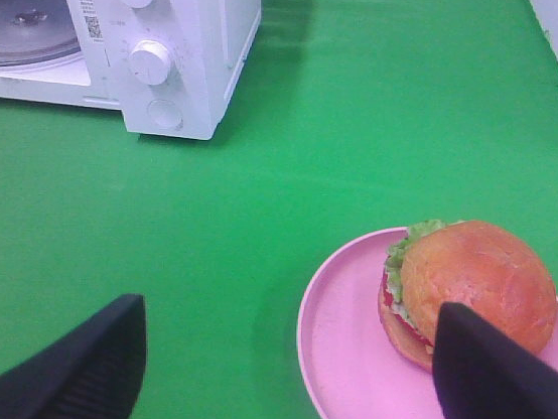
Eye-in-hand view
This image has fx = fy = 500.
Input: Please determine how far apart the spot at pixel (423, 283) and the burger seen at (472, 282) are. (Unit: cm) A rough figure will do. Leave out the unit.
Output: 3
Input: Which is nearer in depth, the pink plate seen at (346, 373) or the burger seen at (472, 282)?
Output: burger
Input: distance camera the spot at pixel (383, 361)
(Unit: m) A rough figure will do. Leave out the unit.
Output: 0.37
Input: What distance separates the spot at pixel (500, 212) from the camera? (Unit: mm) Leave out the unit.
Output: 482
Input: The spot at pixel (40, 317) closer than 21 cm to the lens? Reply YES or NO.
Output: NO
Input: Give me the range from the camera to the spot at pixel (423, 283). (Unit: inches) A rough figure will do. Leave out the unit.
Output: 13
